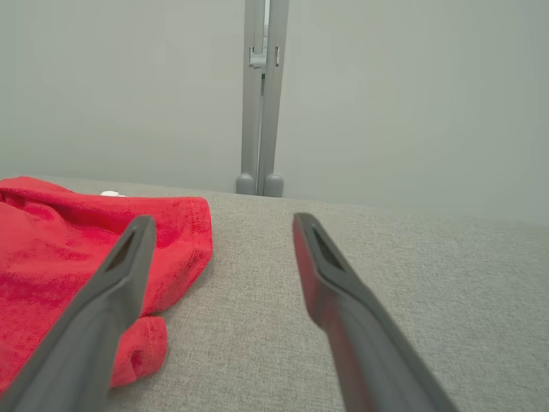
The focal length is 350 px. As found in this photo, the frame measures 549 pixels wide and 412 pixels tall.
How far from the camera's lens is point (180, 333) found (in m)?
0.24

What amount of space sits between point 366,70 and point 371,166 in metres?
0.17

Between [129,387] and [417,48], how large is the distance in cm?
58.5

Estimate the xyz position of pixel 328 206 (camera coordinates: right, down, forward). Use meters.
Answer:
(0.063, 0.000, 0.437)

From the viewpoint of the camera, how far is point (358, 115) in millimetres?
625

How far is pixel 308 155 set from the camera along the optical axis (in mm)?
672

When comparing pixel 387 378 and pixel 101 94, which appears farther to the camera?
pixel 101 94

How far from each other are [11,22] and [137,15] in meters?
0.26

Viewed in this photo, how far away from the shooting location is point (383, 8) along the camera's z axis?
1.767 ft

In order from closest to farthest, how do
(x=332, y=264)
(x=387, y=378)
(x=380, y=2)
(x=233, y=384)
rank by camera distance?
1. (x=387, y=378)
2. (x=332, y=264)
3. (x=233, y=384)
4. (x=380, y=2)

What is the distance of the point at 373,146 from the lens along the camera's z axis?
2.132 feet

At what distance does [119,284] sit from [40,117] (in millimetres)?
786

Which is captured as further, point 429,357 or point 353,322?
point 429,357

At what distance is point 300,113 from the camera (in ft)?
2.08

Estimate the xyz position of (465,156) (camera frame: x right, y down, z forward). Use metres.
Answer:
(0.313, -0.084, 0.638)

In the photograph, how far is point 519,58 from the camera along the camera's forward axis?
55.5cm

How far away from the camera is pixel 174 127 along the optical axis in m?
0.68

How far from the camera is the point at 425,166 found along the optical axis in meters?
0.66

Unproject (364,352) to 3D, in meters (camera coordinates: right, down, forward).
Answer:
(0.017, 0.028, 0.071)

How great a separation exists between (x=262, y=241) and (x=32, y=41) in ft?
2.06

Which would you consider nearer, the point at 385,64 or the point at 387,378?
the point at 387,378

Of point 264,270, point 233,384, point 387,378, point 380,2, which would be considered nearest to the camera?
point 387,378

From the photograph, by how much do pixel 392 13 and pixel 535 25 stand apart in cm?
19.2
